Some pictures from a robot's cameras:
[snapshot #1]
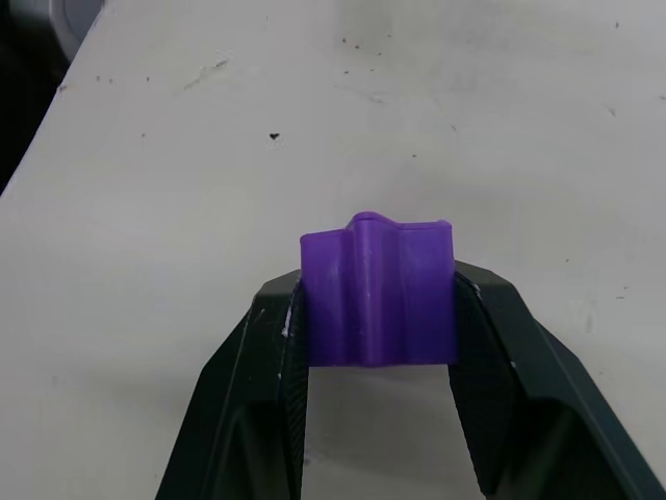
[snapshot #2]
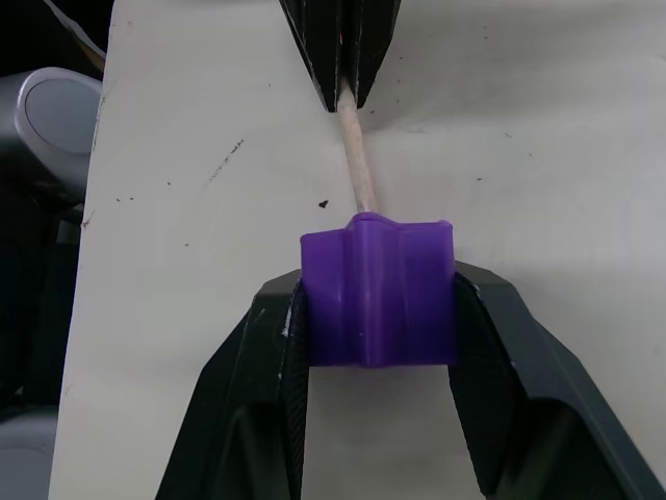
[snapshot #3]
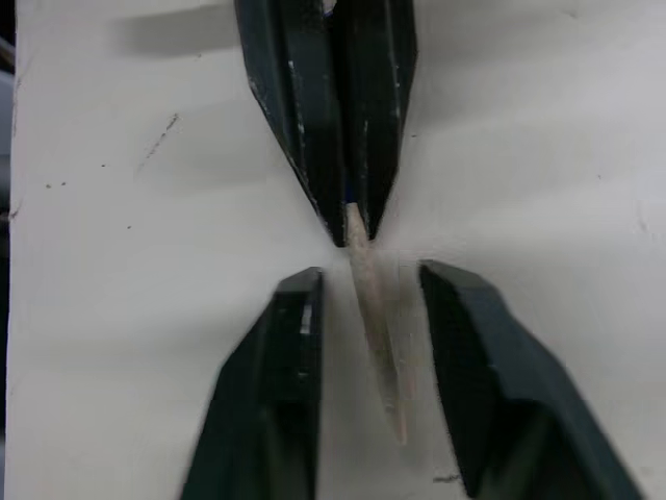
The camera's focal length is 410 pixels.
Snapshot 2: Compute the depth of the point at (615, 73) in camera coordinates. 11.6 cm.
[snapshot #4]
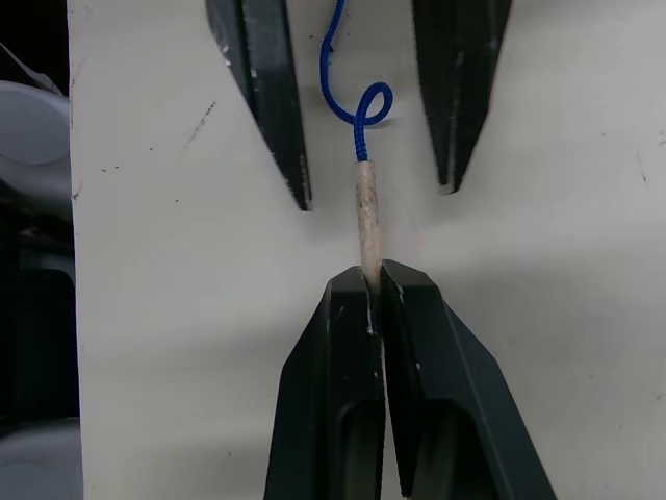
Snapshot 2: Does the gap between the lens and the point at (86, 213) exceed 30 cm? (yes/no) No.
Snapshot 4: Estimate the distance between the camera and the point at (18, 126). 28.4 cm.
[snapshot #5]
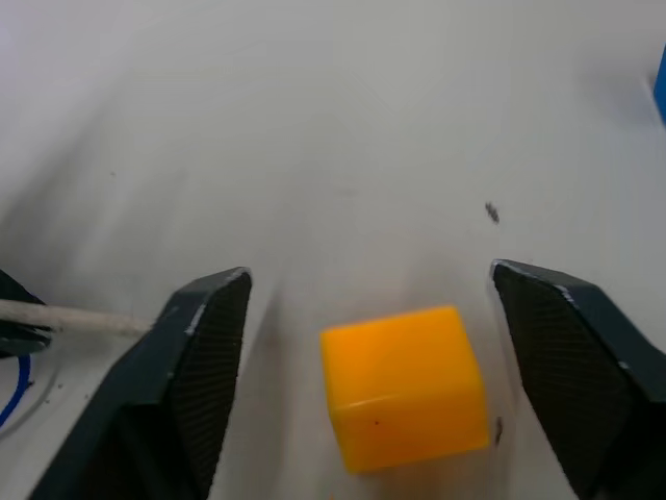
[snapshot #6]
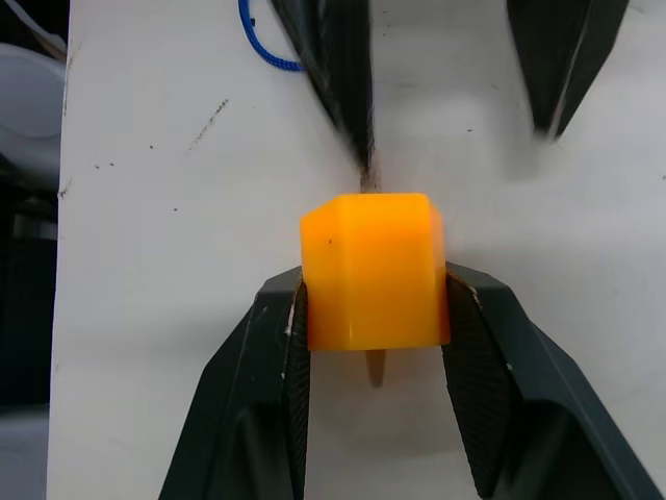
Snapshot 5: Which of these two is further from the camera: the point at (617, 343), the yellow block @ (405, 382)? The yellow block @ (405, 382).
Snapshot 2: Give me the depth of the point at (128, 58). 13.5 cm.
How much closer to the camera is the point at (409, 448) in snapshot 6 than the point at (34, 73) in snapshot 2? 18.9 cm.
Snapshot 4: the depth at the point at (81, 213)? 12.2 cm.
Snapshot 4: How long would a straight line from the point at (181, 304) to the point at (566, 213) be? 11.1 cm.
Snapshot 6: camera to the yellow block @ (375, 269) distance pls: 7.9 cm.
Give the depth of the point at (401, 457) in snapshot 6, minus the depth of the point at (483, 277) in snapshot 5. -3.2 cm.
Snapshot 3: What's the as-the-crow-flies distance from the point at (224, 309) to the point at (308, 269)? 2.3 cm.
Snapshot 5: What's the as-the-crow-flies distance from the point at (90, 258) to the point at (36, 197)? 5.7 cm.
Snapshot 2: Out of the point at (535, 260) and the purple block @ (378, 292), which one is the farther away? The point at (535, 260).
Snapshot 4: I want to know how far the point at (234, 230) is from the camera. 11.8 cm.
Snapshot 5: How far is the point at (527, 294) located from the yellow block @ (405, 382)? 3.3 cm.
